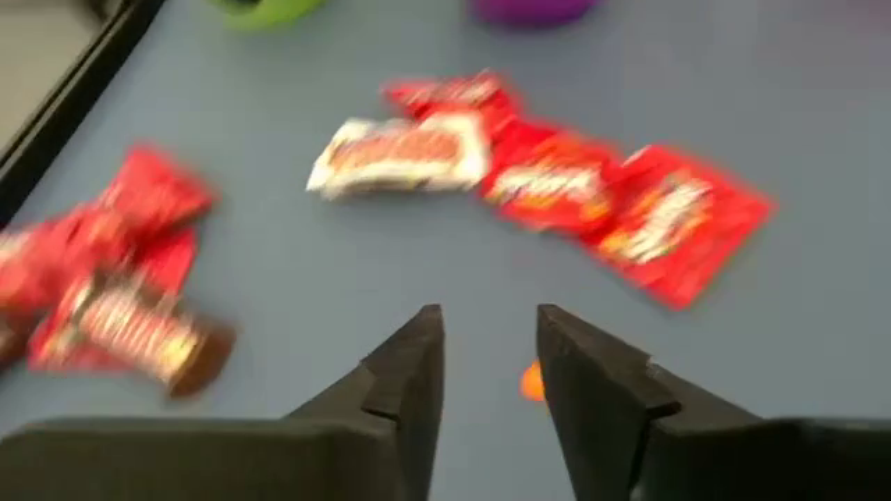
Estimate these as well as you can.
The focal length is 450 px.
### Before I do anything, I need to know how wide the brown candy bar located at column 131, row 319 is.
Roughly 3.5 cm.

